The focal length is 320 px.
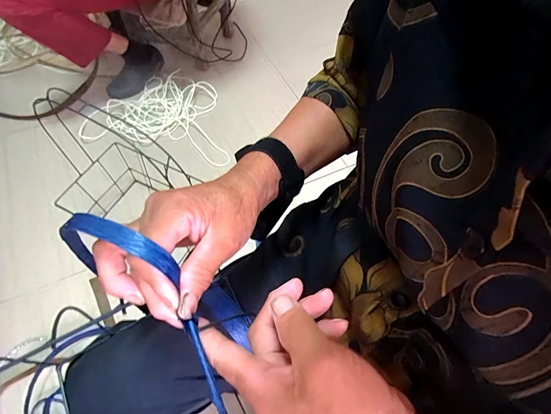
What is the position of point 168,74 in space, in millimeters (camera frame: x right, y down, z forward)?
(-429, -528, 1276)

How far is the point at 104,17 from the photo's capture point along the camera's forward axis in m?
1.341

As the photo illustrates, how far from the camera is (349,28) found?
33.5 centimetres

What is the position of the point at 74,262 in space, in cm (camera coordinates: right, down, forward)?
(-68.3, 19.0, 108.6)

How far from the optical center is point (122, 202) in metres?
0.984

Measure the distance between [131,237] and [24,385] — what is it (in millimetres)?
797

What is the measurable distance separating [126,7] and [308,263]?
1.080 m

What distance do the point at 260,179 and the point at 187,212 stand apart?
0.264 ft

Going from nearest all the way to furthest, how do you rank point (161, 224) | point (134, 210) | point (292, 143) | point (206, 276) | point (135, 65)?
point (161, 224) → point (206, 276) → point (292, 143) → point (134, 210) → point (135, 65)

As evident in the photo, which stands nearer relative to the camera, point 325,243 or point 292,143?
point 292,143

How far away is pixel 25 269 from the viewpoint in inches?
37.93

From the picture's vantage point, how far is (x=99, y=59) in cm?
115.5

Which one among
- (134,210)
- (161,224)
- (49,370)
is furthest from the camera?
(134,210)

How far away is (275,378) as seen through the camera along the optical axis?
0.181 m

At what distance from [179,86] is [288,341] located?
1303mm

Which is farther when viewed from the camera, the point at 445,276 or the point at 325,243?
the point at 325,243

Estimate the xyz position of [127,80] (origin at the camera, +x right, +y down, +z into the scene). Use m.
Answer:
(-0.562, -0.480, 1.211)

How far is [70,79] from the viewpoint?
4.376 feet

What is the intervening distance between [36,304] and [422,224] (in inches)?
38.05

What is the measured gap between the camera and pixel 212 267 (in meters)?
0.226

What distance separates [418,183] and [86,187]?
907 millimetres

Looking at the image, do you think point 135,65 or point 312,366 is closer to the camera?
point 312,366

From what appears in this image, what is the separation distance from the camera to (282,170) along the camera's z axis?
30.0cm
